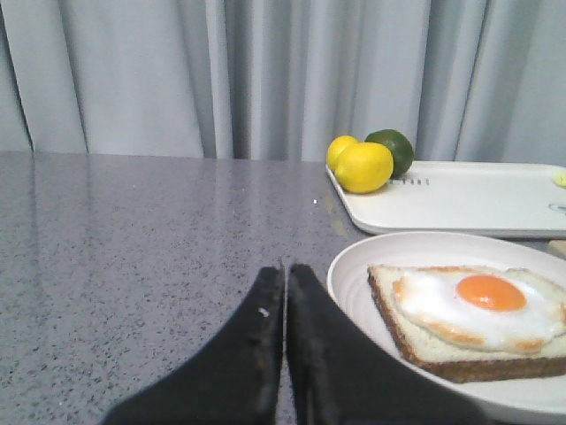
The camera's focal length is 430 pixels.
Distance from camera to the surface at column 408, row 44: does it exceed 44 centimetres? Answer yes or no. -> yes
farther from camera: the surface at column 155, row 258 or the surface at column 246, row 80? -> That's the surface at column 246, row 80.
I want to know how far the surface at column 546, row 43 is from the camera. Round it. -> It's 71 centimetres away.
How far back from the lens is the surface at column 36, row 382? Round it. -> It's roughly 23 centimetres from the lens.
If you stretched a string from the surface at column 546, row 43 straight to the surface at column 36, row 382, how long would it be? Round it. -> ~81 centimetres
